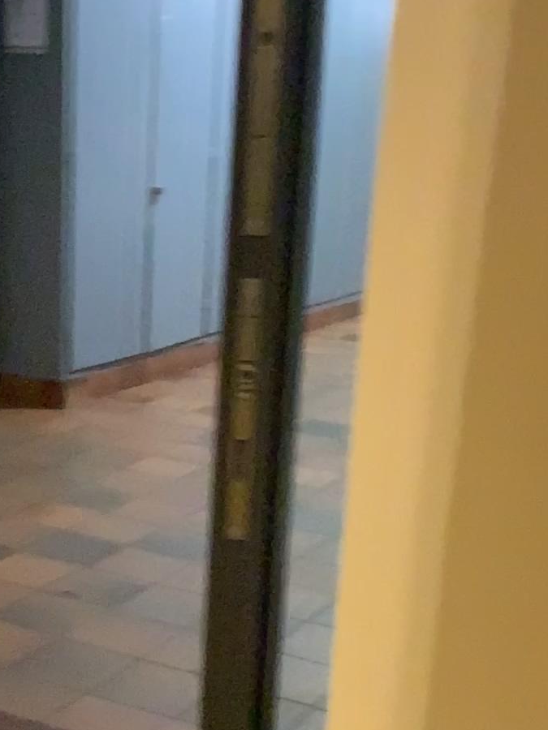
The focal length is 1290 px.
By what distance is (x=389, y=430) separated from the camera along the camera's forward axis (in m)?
1.97

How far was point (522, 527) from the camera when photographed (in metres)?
1.82

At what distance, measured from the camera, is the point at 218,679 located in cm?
260

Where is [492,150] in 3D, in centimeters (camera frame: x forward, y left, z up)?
(178, -29, 28)

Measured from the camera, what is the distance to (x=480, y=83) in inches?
71.2

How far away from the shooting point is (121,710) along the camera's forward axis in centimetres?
299

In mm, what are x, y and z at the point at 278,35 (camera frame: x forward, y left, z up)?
(1704, -5, 418)

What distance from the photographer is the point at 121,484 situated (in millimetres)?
4773

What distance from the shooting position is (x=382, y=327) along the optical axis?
1.95 meters

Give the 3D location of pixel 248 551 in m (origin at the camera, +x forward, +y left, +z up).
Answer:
(2.51, 0.05, -0.37)

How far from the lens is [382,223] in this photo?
1.93m

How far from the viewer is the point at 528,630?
1838 mm
